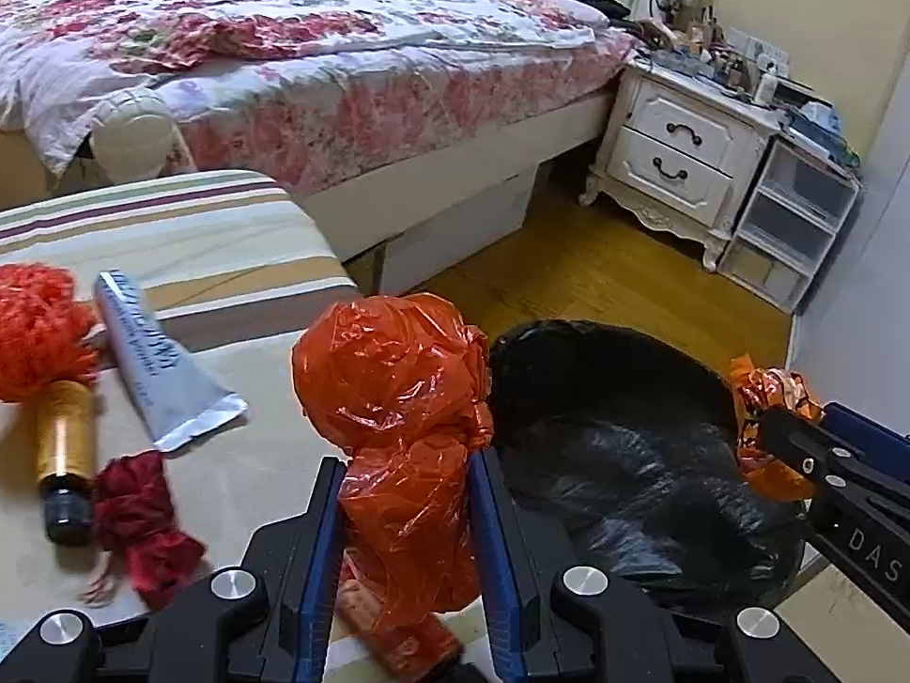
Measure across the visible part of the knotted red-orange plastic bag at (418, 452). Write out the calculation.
True size ≈ 7.2 cm
Opposite edges: (369, 298), (467, 604)
Apparent size = √((467 - 369)² + (604 - 298)²) = 321 px
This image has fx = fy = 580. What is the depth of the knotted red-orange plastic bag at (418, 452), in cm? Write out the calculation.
Depth = focal length × true size / apparent size = 580 × 7.2 / 321 = 13.0 cm
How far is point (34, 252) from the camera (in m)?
0.31
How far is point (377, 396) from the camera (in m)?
0.12
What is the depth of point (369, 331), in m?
0.12
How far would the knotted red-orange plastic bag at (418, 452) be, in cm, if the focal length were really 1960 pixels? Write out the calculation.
Depth = focal length × true size / apparent size = 1960 × 7.2 / 321 = 44.0 cm
